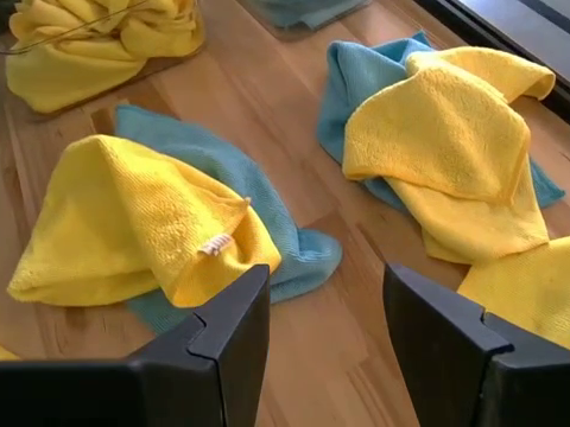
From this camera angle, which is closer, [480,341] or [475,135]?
[480,341]

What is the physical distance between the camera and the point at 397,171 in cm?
30.2

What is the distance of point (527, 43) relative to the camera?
5.263 ft

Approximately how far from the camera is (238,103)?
0.420m

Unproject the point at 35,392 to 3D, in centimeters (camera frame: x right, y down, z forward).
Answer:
(-2.3, 1.6, 3.6)

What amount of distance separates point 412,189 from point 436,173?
0.023 metres

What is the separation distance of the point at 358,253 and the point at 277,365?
4.32 inches

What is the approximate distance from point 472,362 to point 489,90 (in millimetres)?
300

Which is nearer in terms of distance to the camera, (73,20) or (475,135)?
(475,135)

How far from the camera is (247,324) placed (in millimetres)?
74

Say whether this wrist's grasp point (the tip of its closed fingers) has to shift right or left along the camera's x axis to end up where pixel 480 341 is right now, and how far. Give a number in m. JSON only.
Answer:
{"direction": "right", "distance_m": 0.019}

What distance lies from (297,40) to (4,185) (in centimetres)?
35.6

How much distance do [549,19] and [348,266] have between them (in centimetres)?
197.1

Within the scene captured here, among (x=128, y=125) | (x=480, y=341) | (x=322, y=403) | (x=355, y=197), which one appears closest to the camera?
(x=480, y=341)

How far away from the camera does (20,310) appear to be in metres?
0.330

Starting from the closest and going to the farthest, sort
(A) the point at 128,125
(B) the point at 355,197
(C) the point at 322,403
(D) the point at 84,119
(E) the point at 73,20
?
(C) the point at 322,403 < (B) the point at 355,197 < (A) the point at 128,125 < (E) the point at 73,20 < (D) the point at 84,119

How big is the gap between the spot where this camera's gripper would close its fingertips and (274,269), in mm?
178

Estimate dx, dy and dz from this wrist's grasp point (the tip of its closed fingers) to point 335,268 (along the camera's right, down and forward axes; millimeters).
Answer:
(28, 27, 207)

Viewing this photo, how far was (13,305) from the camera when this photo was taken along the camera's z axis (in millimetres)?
333

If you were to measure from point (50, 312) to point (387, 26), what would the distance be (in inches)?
18.11

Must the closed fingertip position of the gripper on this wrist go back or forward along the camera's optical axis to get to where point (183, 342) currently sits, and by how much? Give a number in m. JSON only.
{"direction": "back", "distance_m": 0.046}

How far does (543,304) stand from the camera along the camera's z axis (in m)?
0.276

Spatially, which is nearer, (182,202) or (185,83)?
(182,202)

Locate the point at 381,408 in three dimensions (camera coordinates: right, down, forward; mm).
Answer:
(67, 135, 262)

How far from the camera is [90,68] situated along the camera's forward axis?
42.2 cm

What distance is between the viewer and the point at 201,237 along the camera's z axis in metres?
0.270

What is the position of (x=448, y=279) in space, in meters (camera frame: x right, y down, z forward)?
(0.129, 0.052, 0.300)
